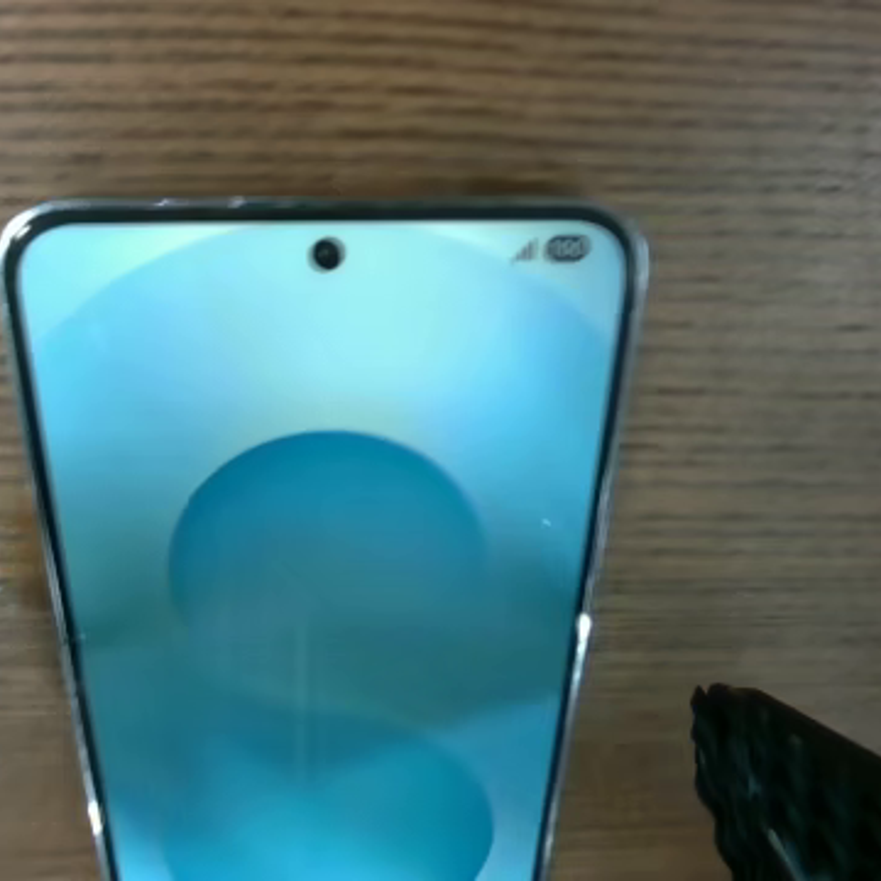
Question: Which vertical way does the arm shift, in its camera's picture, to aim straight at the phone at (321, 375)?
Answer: up

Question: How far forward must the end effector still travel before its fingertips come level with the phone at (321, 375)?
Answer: approximately 1.7 cm

